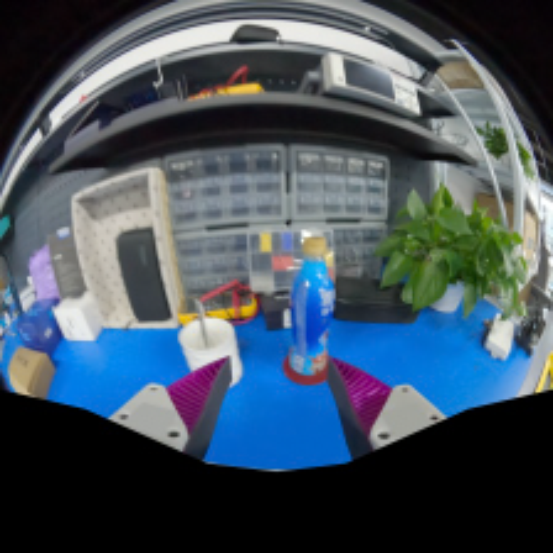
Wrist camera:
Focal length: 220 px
**What is the true 3D distance from the blue table at x=272, y=408 to the spot at x=336, y=198? Measure in centimetres.**
46.6 cm.

**Tell me how far into the scene the blue table at x=272, y=408 sits, measured from the camera. Measure in centimetres.**
26.8 cm.

**Of the spot at x=223, y=97 and the spot at x=336, y=198, which one is farther from the camera?**
The spot at x=336, y=198.

**Estimate, in the real 3D scene, the distance from the spot at x=183, y=403 to the spot at x=223, y=97. Measure in centimetres.**
38.8 cm.

**So how far away from us is the spot at x=198, y=174 in this picture? Measure in centimetres.**
41.7 cm.

